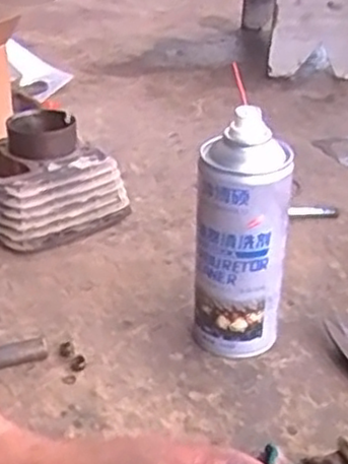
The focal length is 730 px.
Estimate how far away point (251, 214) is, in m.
0.50
